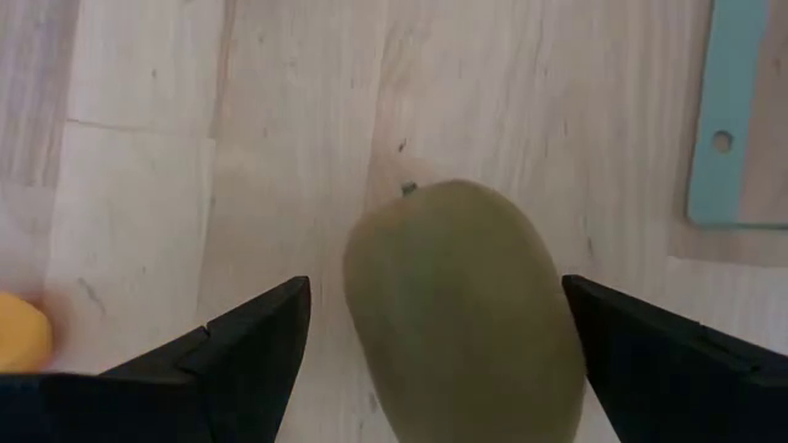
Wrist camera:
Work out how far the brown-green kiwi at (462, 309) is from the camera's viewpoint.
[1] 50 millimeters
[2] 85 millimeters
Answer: 2
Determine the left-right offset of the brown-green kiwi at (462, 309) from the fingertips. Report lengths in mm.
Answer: 4 millimeters right.
